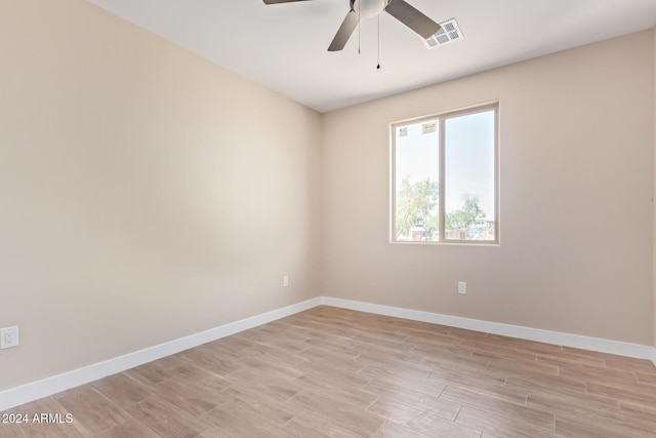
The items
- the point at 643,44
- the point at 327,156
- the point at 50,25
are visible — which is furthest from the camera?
the point at 327,156

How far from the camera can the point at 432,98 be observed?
3629 millimetres

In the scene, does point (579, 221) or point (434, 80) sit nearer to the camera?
point (579, 221)

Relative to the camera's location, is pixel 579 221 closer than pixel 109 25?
No

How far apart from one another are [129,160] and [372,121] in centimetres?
280

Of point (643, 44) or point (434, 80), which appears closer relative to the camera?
point (643, 44)

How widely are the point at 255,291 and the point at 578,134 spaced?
138 inches

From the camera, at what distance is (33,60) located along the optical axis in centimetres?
204

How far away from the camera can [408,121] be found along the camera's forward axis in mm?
3898

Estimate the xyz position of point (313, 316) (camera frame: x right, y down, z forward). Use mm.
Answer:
(-183, 1198, 3896)

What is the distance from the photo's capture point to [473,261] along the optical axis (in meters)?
3.37

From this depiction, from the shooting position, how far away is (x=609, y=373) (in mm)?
2326

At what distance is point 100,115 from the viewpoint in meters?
2.33

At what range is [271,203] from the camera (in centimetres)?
379

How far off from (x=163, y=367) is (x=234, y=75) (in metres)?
2.80

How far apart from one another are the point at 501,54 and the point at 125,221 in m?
3.59

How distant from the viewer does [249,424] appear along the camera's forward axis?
1.76 m

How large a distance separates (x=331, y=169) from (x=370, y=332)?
227 cm

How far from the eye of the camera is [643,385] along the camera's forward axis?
7.10 feet

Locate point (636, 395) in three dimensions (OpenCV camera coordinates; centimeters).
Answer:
(198, 113, 204)

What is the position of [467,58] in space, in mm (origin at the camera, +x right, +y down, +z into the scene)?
(1338, -1529, 3027)

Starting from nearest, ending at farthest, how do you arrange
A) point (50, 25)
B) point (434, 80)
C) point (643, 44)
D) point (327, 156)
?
1. point (50, 25)
2. point (643, 44)
3. point (434, 80)
4. point (327, 156)

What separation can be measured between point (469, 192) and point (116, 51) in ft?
11.4
